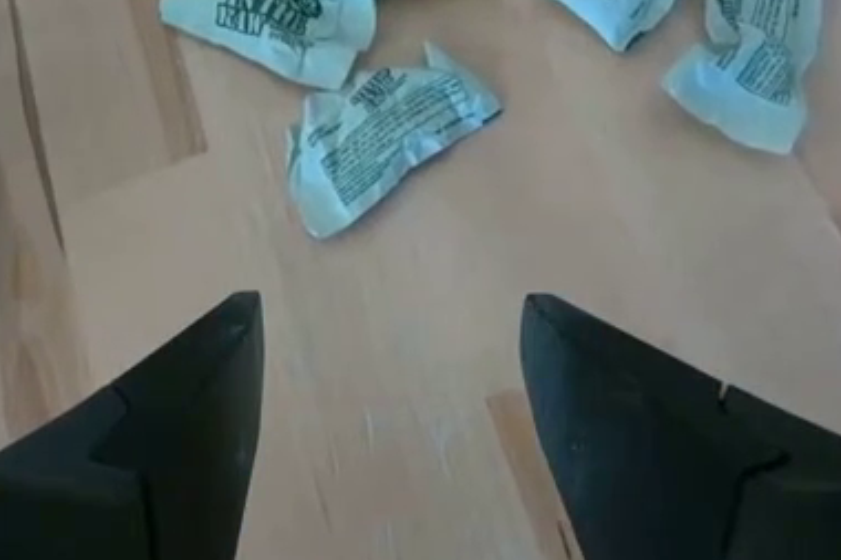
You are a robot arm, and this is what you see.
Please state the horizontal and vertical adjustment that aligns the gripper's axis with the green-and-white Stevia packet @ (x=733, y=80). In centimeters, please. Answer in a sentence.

It's 8 cm right and 3 cm up.

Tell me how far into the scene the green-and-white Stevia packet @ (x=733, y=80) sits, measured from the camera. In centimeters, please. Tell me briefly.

Roughly 16 cm.

